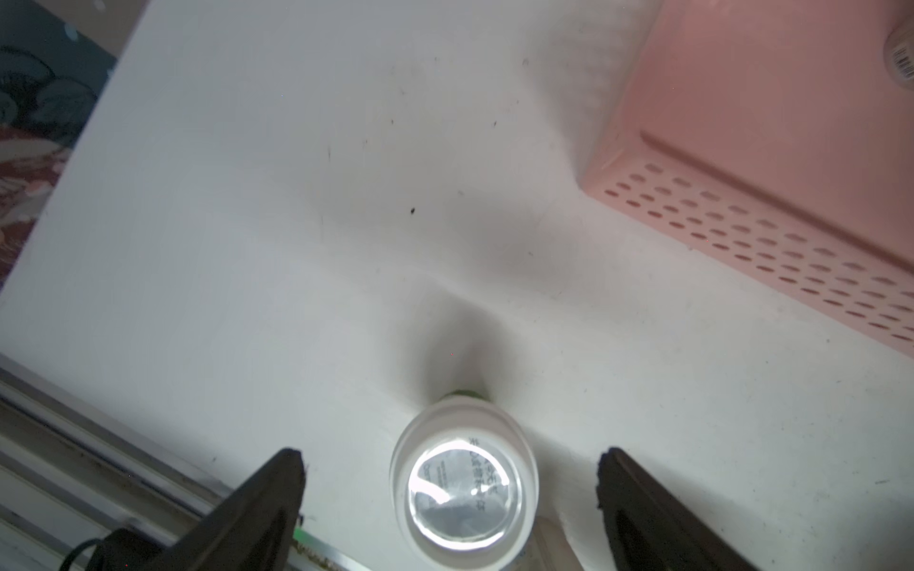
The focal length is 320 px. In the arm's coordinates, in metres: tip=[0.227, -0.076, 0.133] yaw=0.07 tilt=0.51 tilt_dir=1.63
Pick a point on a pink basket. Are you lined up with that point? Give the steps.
Pink basket: at (753, 153)
Spot straight below the gripper: (450, 397)
Error right in the image ≈ 0.209 m
Error up in the image ≈ 0.135 m
Image right, in the arm's axes = (cos(yaw), sin(yaw)) = (cos(0.07), sin(0.07)) = (0.998, 0.070)
Image up, in the arm's axes = (-sin(yaw), cos(yaw)) = (-0.070, 0.998)
Move = error right × image right + error up × image up = 0.209 × (0.998, 0.070) + 0.135 × (-0.070, 0.998) = (0.199, 0.149) m
Goal = tip + move = (0.227, -0.076) + (0.199, 0.149) = (0.426, 0.073) m
Length of the move = √(0.199² + 0.149²) = 0.249 m
Lined up (within 0.02 m)? 0.249 ≥ 0.02, so no
